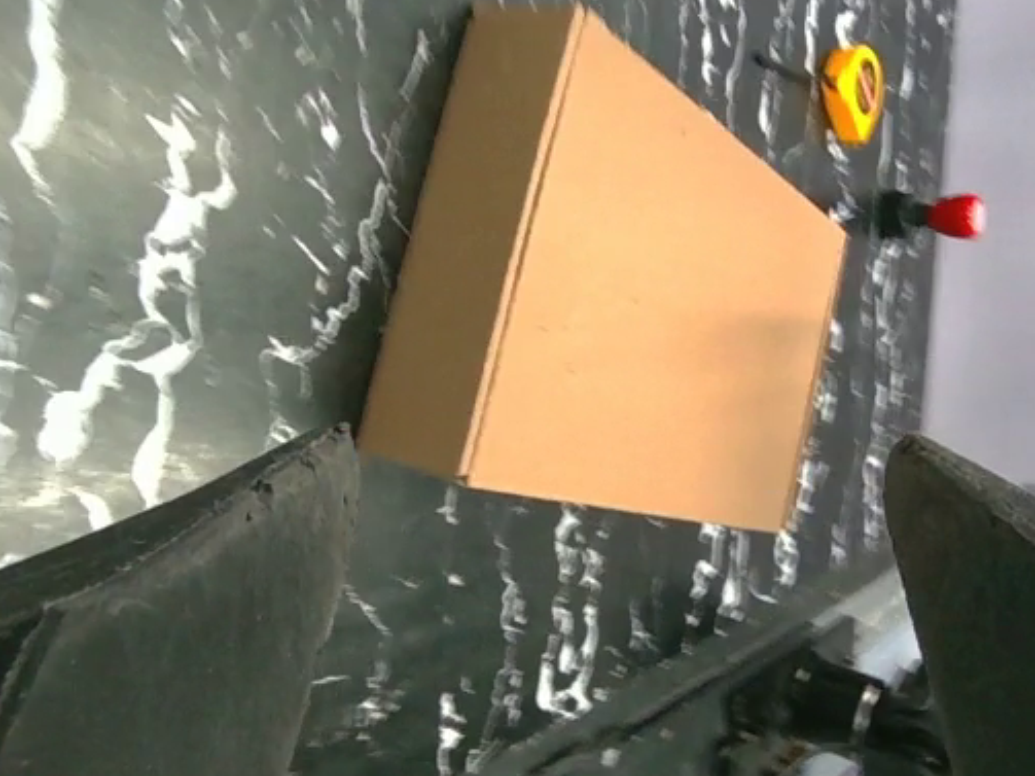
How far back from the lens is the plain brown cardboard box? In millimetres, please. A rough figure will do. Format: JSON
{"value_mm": 363}
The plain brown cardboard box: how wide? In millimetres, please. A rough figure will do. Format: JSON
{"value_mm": 180}
